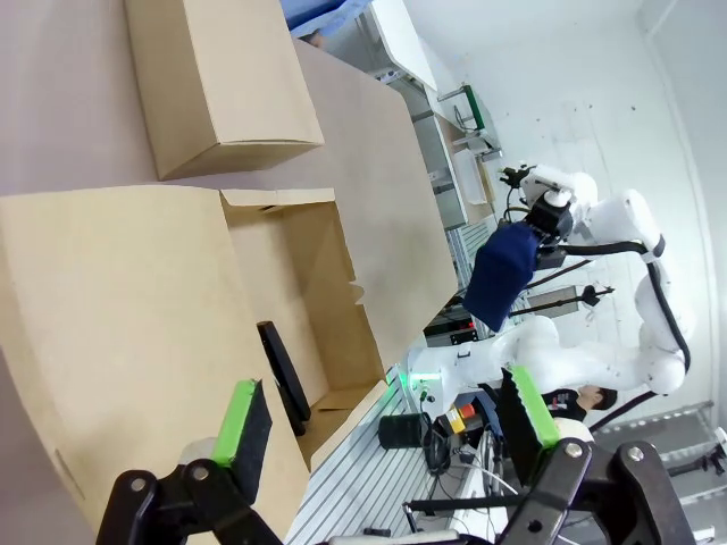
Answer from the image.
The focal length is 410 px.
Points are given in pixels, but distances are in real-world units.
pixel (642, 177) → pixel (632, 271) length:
73.7 cm
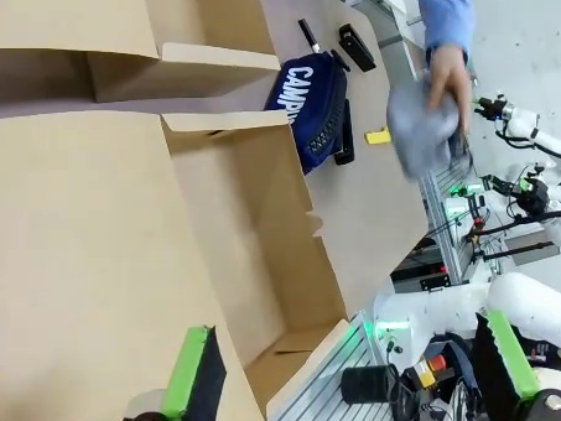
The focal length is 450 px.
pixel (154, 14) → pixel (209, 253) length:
25.9 cm
